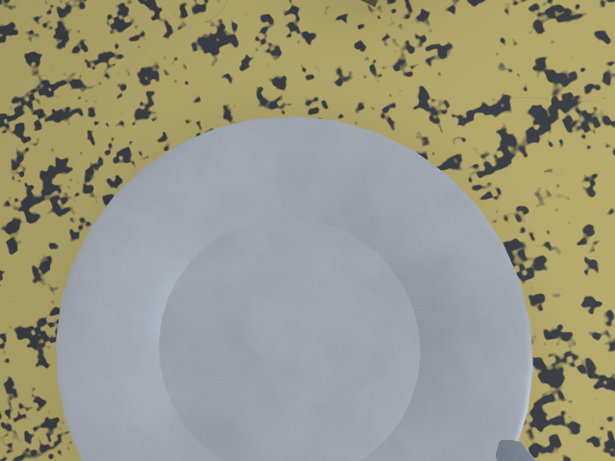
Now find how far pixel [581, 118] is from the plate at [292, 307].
Roughly 0.182 m
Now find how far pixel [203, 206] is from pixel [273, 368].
Roughly 0.095 m
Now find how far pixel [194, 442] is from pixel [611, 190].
Roughly 0.258 m
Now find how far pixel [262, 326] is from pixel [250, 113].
Roughly 0.117 m
